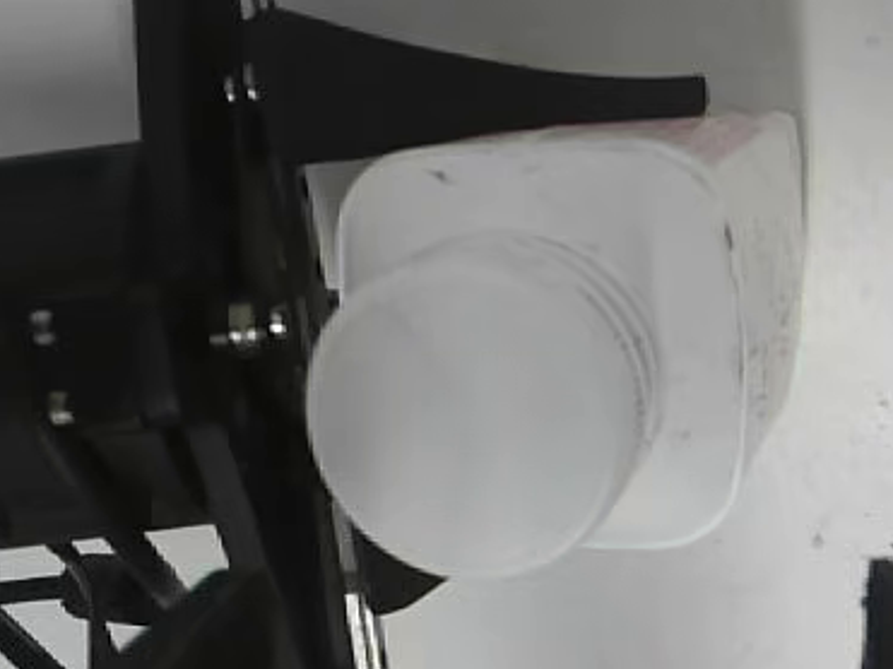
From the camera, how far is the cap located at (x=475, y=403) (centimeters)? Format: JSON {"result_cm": 14.3}
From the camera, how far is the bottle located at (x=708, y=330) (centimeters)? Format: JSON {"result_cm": 16.1}
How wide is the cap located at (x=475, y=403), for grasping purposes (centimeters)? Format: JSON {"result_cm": 4.4}
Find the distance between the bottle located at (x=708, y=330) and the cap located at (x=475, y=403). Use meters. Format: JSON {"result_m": 0.037}
